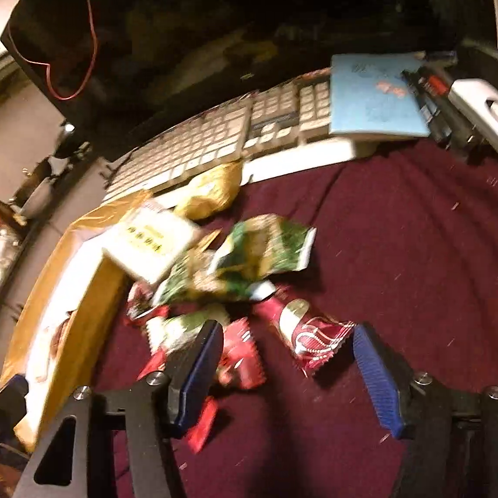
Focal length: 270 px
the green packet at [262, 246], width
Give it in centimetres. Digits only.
5.1

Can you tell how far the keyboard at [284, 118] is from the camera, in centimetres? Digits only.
27.3

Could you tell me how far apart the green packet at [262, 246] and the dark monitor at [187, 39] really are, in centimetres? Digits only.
32.6

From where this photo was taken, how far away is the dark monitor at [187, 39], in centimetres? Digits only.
25.7

